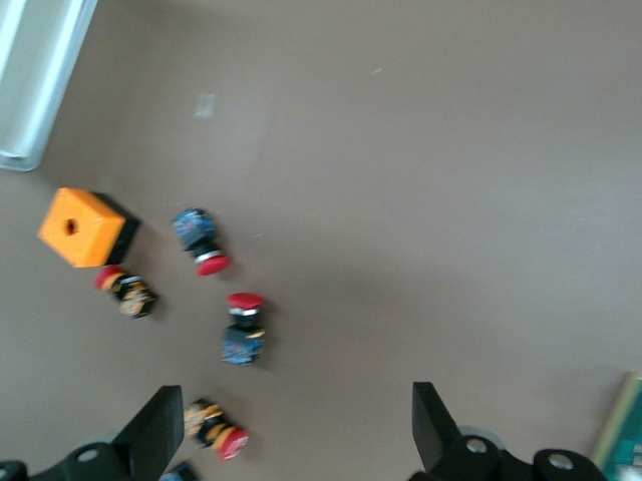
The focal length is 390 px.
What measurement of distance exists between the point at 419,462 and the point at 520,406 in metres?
0.12

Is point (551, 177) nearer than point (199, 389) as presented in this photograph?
Yes

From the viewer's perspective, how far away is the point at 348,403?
1.404 ft

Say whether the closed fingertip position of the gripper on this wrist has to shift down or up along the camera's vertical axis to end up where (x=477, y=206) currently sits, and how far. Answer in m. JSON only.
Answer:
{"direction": "up", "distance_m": 0.100}

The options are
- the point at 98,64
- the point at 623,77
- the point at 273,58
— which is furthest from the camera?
the point at 98,64

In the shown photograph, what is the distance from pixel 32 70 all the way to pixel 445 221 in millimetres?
569

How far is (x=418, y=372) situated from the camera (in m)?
0.40

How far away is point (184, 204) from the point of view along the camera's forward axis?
0.49 meters

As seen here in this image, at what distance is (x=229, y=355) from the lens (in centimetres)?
44.4

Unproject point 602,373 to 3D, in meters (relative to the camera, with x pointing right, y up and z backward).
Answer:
(0.253, -0.117, -0.351)

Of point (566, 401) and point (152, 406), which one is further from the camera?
point (566, 401)

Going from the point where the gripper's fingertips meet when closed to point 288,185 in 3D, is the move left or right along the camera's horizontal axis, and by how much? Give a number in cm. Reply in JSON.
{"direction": "left", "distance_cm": 3.1}

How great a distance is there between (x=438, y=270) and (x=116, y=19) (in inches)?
21.06

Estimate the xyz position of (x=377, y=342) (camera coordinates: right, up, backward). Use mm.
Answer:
(57, -104, -416)

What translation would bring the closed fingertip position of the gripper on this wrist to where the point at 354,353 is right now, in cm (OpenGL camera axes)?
(4.4, -5.6, -26.0)

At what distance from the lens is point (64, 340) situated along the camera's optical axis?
0.56 metres

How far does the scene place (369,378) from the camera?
0.42 meters

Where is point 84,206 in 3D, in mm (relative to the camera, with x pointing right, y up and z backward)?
(-289, 46, -466)

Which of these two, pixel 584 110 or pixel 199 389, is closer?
pixel 584 110

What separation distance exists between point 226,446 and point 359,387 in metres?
0.17

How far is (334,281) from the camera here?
43.1 centimetres

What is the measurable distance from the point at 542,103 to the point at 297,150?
0.25m

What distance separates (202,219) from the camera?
466 millimetres

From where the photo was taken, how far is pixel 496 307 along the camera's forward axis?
37.8 cm

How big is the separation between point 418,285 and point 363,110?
19.5 cm

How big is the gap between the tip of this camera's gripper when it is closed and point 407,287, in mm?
261

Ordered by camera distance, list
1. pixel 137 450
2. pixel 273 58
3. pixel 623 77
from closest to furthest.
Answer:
1. pixel 137 450
2. pixel 623 77
3. pixel 273 58
